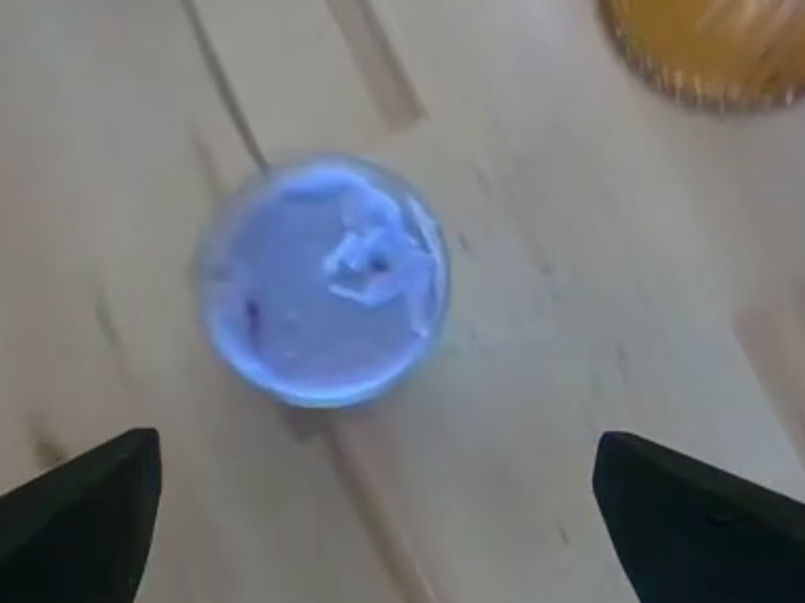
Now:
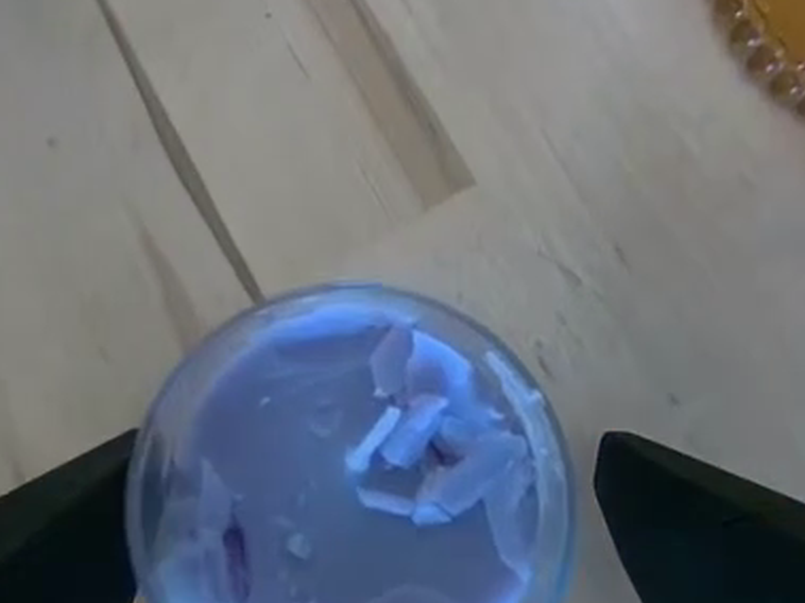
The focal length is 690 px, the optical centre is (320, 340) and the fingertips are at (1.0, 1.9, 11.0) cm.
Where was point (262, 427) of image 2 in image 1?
[271, 243]
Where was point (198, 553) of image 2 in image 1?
[231, 314]
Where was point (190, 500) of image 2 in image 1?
[225, 283]
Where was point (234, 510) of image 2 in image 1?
[253, 295]
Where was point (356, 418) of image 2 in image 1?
[330, 240]
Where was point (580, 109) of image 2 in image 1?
[503, 70]
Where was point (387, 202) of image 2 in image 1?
[364, 122]
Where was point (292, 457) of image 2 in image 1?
[289, 262]
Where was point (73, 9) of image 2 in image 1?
out of view
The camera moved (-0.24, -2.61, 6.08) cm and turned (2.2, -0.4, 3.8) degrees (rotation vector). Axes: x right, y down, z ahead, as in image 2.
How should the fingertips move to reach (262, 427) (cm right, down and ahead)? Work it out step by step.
Match in image 1: (271, 243)
Lens distortion: small
Corrected for the turn = (271, 243) rotated by (-2.2, 0.4, -3.8) degrees = (271, 273)
Parallax in y = 273 - 427 = -154 px
Pixels from centre = 273 - 340 = -67 px
Depth = (focal length · move down - pixels from centre · move ahead) / parallax = (690 · (-2.61) - (-67) · 6.08) / (-154) = (-1800.9 - (-407.36)) / (-154) = -1393.54 / (-154) = 9.0 cm
Right of the camera = (x - centre x) · depth / focal length = (262 - 320) · 9.0 / 690 = -0.8 cm
Down from the camera = (y - centre y) · depth / focal length = (427 - 340) · 9.0 / 690 = 1.1 cm
Offset = (right, down, depth) - fingertips = (-0.8, 1.1, 9.0) - (1.0, 1.9, 11.0) = (-1.8, -0.8, -2.0) cm
Would the fingertips close on that exact spot? maybe
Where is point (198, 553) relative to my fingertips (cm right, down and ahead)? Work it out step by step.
Match in image 1: (231, 314)
Lens distortion: small
Corrected for the turn = (231, 314) rotated by (-2.2, 0.4, -3.8) degrees = (235, 346)
Parallax in y = 346 - 553 = -207 px
Pixels from centre = 346 - 340 = 6 px
Depth = (focal length · move down - pixels from centre · move ahead) / parallax = (690 · (-2.61) - 6 · 6.08) / (-207) = (-1800.9 - 36.48) / (-207) = -1837.38 / (-207) = 8.9 cm
Right of the camera = (x - centre x) · depth / focal length = (198 - 320) · 8.9 / 690 = -1.6 cm
Down from the camera = (y - centre y) · depth / focal length = (553 - 340) · 8.9 / 690 = 2.7 cm
Offset = (right, down, depth) - fingertips = (-1.6, 2.7, 8.9) - (1.0, 1.9, 11.0) = (-2.6, 0.8, -2.1) cm
Would the fingertips close on that exact spot? maybe
